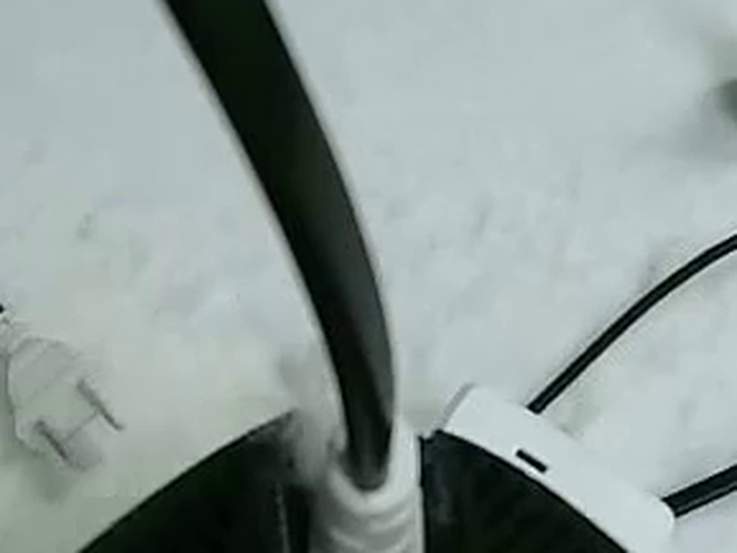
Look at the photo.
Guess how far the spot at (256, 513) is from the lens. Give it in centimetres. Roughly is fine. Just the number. 12
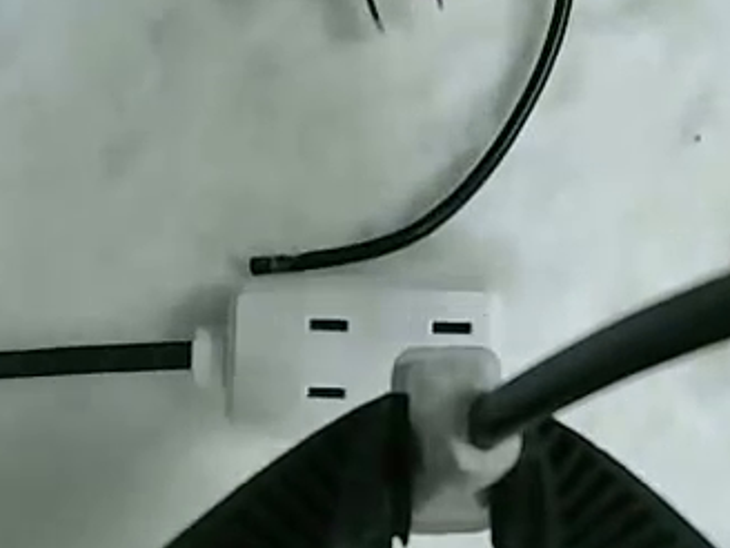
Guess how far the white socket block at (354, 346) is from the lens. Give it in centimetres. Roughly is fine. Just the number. 18
